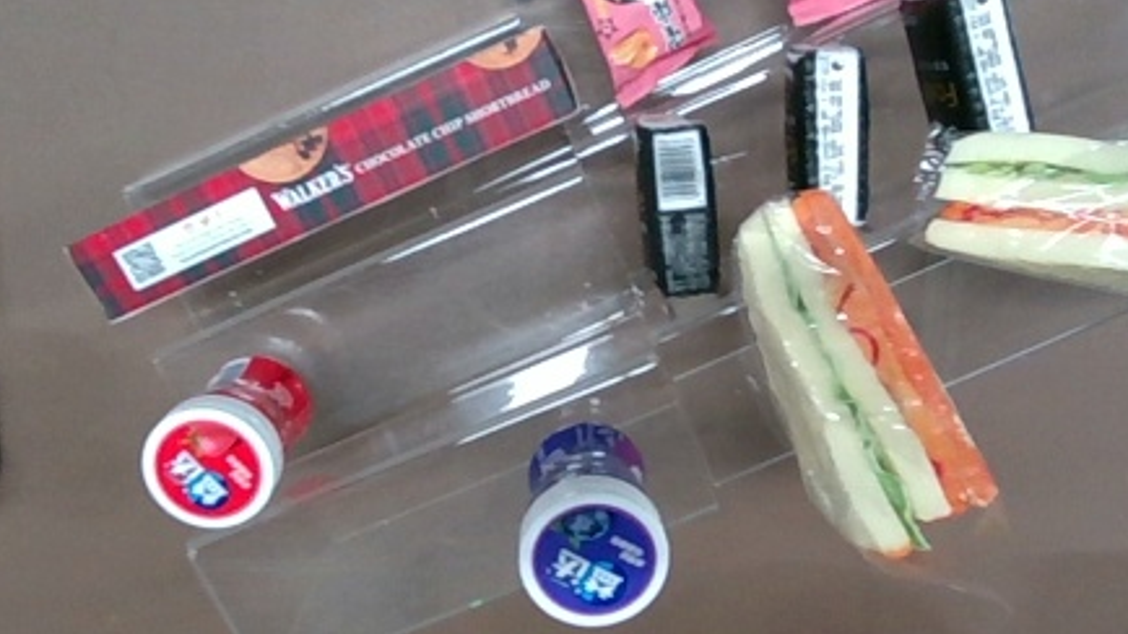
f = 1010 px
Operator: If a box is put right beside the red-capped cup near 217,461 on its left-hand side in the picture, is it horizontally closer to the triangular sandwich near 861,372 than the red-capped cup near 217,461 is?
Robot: no
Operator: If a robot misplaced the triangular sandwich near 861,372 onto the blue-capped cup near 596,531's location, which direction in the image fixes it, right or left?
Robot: right
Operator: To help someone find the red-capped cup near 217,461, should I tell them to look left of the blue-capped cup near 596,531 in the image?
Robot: yes
